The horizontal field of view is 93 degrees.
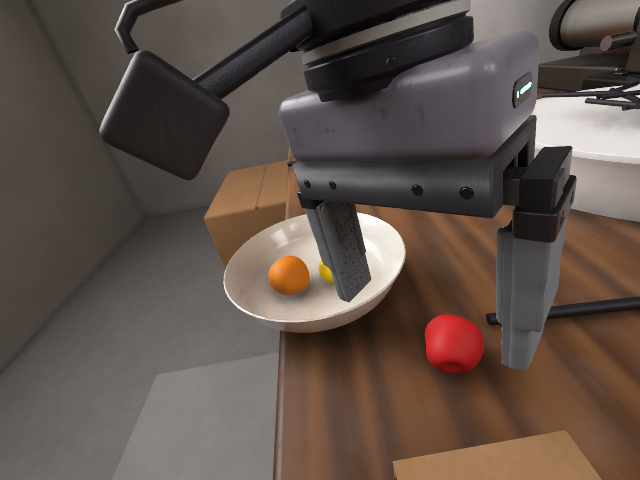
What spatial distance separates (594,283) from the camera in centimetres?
33.0

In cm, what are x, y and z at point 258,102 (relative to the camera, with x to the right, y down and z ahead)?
(-49.7, -111.2, 247.4)

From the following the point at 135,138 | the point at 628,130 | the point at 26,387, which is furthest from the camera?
the point at 26,387

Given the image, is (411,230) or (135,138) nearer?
(135,138)

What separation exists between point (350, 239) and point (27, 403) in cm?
182.0

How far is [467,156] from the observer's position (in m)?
0.096

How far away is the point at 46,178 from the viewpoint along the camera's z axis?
6.347ft

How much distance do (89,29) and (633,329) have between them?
309.8 cm

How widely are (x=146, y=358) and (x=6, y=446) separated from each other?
20.32 inches

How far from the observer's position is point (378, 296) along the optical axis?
0.981 ft

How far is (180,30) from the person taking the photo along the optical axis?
2.195m

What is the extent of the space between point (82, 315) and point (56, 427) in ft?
2.436

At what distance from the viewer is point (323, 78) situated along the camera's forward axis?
10.7 cm

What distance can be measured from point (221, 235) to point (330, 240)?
1571mm

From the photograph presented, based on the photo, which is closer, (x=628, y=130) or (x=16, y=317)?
(x=628, y=130)

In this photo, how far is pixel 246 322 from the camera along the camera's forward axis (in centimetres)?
148.4

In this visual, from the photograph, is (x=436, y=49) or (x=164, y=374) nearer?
(x=436, y=49)

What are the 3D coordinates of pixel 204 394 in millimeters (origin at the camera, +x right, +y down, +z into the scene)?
(-446, 597, 1182)

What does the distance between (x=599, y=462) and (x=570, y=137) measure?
0.434 m

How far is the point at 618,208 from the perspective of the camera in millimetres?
407

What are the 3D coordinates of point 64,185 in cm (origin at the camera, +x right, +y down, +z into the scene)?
(-172.1, -36.7, 206.2)

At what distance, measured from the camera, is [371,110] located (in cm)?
10.8

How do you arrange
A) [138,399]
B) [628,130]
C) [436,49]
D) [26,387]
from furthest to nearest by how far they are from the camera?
[26,387], [138,399], [628,130], [436,49]
